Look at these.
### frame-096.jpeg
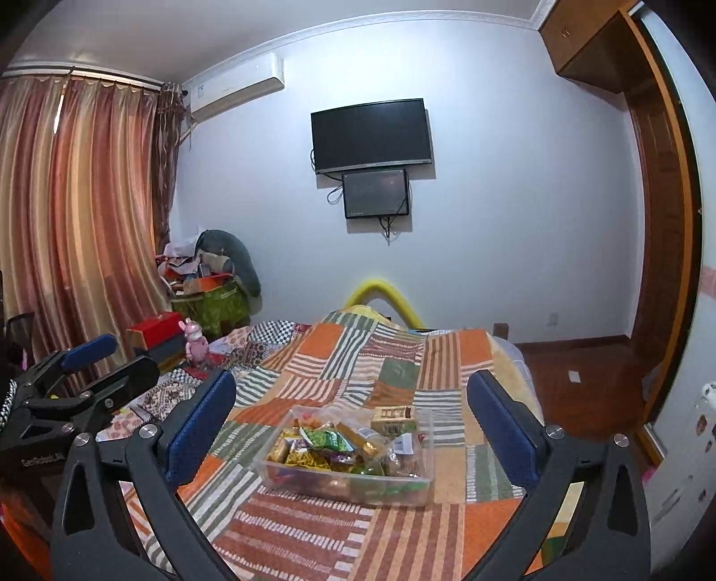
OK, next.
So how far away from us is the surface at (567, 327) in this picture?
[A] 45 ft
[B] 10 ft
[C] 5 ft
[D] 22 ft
[C]
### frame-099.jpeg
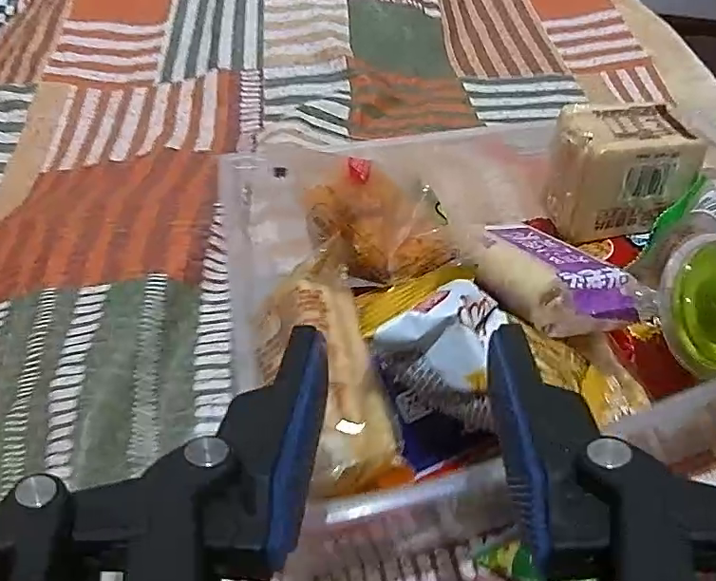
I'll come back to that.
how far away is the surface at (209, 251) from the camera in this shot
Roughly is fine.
1 ft
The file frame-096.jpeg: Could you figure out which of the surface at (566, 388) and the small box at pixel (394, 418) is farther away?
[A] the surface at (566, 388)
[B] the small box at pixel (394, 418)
[A]
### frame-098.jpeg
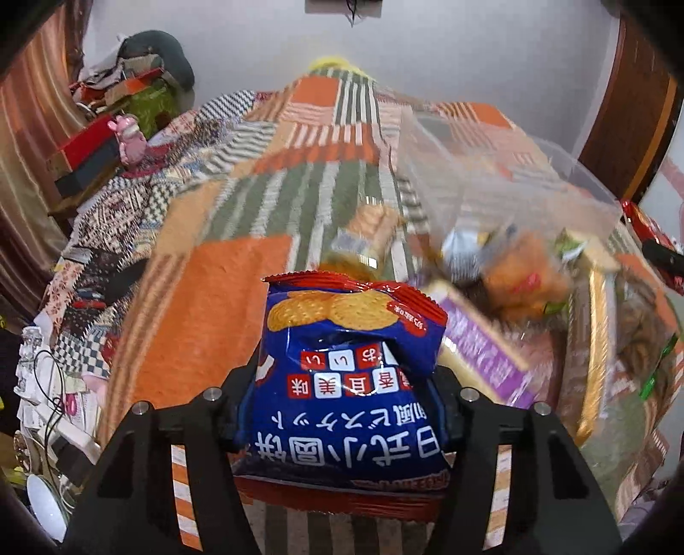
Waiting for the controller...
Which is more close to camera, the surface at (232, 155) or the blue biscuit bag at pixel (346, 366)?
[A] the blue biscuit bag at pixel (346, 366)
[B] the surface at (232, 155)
[A]
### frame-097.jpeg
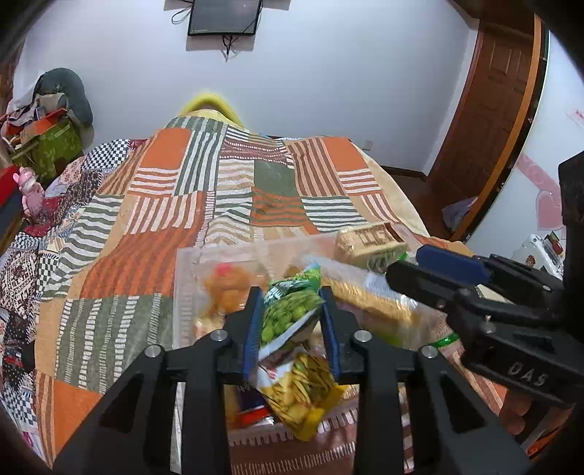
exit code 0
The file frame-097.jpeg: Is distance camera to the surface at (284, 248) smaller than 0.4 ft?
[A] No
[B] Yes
[A]
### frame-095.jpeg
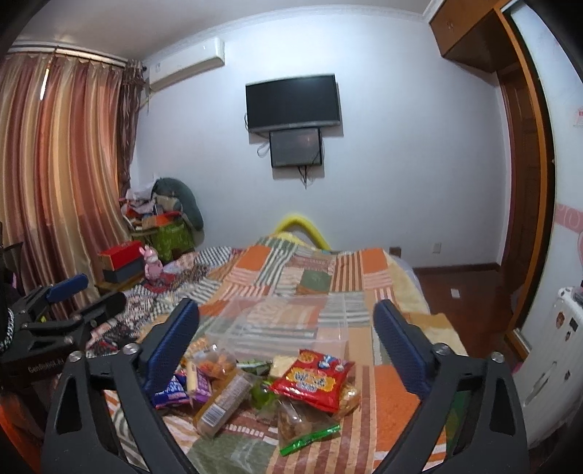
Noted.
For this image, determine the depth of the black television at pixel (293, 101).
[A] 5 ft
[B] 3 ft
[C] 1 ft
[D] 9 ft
[A]
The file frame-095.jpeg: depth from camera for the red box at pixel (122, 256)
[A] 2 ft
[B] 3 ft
[B]
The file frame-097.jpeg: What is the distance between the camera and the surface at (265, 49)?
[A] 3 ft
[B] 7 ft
[A]
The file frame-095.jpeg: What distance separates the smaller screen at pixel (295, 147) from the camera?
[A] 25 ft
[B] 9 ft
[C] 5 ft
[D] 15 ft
[C]
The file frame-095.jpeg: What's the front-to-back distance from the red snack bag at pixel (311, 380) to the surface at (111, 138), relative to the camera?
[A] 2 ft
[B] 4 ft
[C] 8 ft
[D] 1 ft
[B]
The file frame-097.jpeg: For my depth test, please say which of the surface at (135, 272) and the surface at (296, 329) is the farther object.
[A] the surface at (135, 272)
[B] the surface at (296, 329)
[A]
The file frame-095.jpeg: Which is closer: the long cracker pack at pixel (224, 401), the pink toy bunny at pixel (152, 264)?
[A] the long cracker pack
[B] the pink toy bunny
[A]
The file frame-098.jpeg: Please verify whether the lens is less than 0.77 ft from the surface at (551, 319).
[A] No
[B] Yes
[B]
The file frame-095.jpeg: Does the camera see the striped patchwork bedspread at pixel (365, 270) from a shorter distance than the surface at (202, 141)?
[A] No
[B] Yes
[B]
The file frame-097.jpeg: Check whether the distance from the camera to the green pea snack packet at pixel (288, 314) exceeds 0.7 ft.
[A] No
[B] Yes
[A]
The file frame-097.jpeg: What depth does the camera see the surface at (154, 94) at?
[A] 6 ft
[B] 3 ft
[B]
